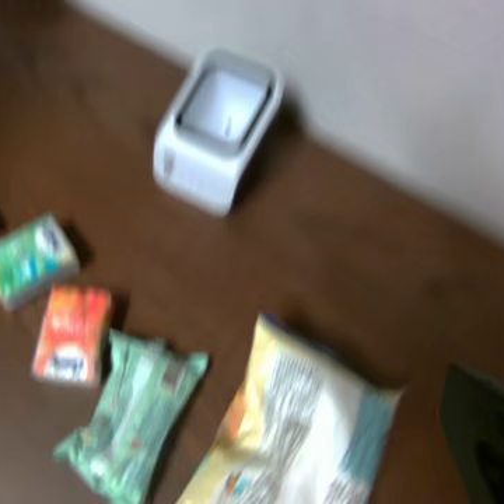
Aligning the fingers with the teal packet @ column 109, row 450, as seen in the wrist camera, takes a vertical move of 0.194 meters down.
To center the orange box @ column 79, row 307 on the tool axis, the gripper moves 0.096 meters to the left and 0.126 meters down.
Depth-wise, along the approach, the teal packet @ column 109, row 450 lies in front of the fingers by 0.164 meters.
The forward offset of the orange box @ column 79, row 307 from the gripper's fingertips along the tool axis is 0.246 meters.
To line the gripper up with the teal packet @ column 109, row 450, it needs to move 0.062 meters to the left.
